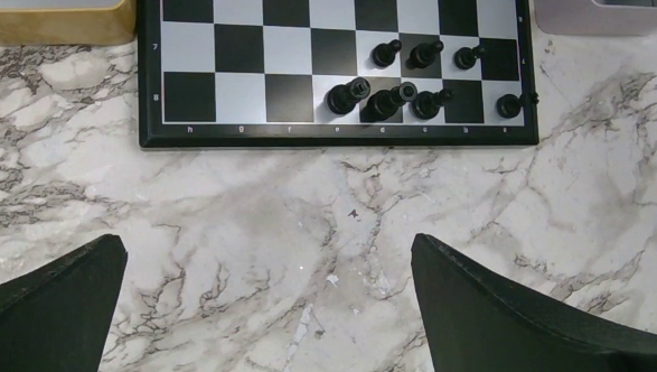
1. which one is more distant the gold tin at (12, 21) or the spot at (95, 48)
The spot at (95, 48)
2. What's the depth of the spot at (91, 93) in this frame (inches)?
About 11.5 in
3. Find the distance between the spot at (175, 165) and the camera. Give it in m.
About 0.305 m
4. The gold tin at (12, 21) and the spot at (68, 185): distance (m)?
About 0.097 m
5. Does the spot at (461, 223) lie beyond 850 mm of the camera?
Nope
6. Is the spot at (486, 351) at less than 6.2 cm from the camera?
Nope
